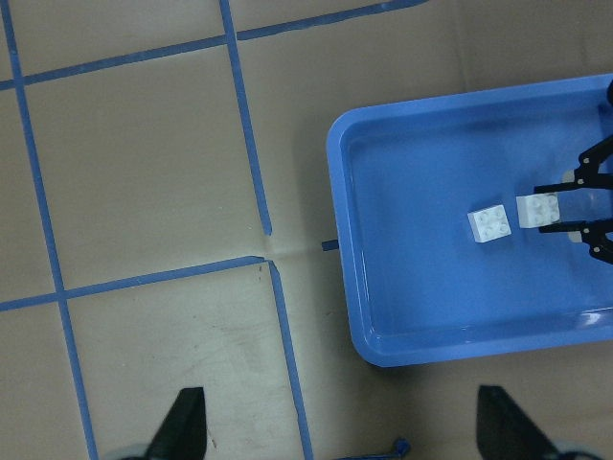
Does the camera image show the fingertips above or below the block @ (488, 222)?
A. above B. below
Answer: B.
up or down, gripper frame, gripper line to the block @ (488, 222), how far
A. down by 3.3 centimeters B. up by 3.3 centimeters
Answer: B.
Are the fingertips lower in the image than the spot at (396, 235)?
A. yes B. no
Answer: A.
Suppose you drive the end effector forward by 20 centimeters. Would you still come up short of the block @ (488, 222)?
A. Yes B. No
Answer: A.
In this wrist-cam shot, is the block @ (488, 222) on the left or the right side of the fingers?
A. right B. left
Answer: A.
